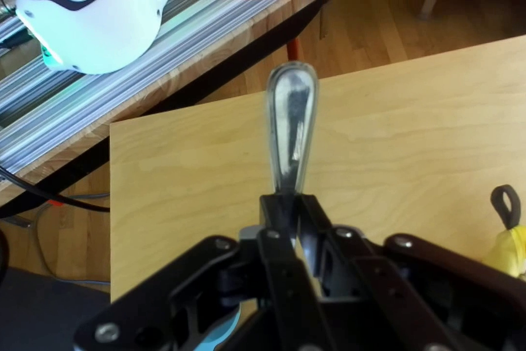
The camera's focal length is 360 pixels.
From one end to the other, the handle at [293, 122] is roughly 6.0cm.
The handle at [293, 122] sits 16.0cm from the camera.
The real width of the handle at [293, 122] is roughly 2.0cm.
